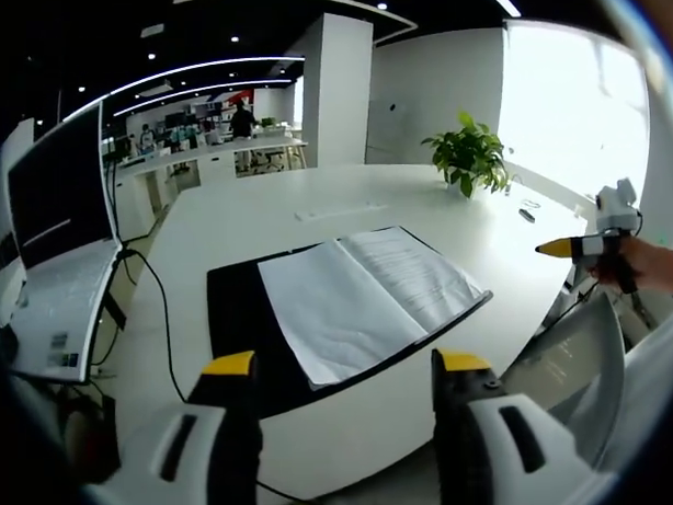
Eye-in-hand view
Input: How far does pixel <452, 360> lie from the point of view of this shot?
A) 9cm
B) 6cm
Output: A)
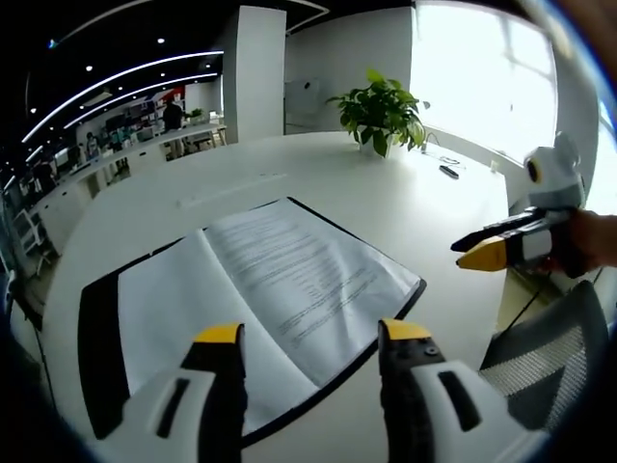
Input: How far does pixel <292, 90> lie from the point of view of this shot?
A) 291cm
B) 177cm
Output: A)
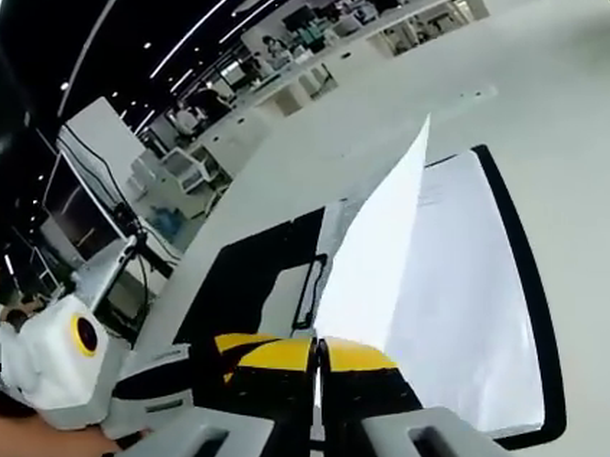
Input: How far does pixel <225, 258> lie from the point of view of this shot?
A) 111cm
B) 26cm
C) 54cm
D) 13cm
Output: C)
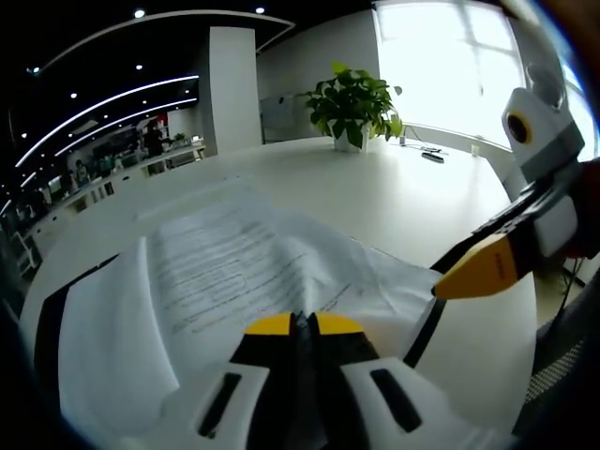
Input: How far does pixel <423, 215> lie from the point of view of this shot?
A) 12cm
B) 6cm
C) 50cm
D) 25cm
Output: D)
